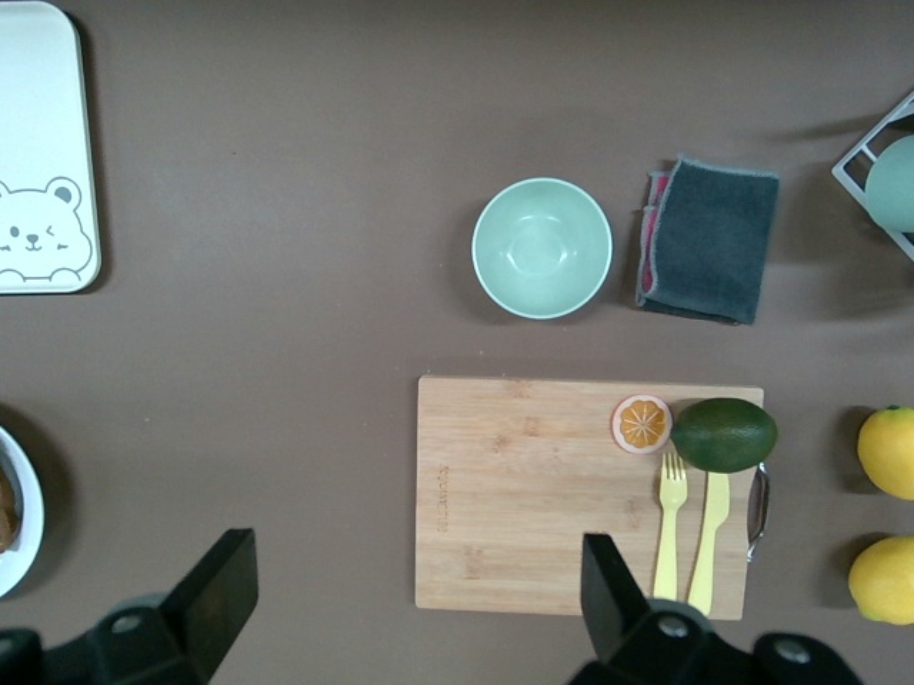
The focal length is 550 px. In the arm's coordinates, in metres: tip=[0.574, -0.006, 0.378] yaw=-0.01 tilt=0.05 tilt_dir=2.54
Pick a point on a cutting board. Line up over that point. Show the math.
Cutting board: at (524, 471)
Spot straight below the gripper: (463, 372)
Offset right in the image ≈ 0.059 m
Offset up in the image ≈ -0.096 m
Image right, in the arm's axes = (cos(yaw), sin(yaw)) = (cos(-0.01), sin(-0.01)) = (1.000, -0.010)
Image up, in the arm's axes = (-sin(yaw), cos(yaw)) = (0.010, 1.000)
Move = offset right · image right + offset up · image up = 0.059 · (1.000, -0.010) + (-0.096) · (0.010, 1.000) = (0.058, -0.097) m
New position = tip + move = (0.574, -0.006) + (0.058, -0.097) = (0.632, -0.103) m
Distance to move = √(0.058² + (-0.097)²) = 0.113 m
Lined up before moving (within 0.02 m)? 0.113 ≥ 0.02, so no
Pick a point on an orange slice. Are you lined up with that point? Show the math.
Orange slice: at (643, 420)
Spot straight below the gripper: (463, 372)
Offset right in the image ≈ 0.170 m
Offset up in the image ≈ -0.045 m
Image right, in the arm's axes = (cos(yaw), sin(yaw)) = (cos(-0.01), sin(-0.01)) = (1.000, -0.010)
Image up, in the arm's axes = (-sin(yaw), cos(yaw)) = (0.010, 1.000)
Move = offset right · image right + offset up · image up = 0.170 · (1.000, -0.010) + (-0.045) · (0.010, 1.000) = (0.170, -0.047) m
New position = tip + move = (0.574, -0.006) + (0.170, -0.047) = (0.744, -0.053) m
Distance to move = √(0.170² + (-0.047)²) = 0.176 m
Lined up (within 0.02 m)? 0.176 ≥ 0.02, so no
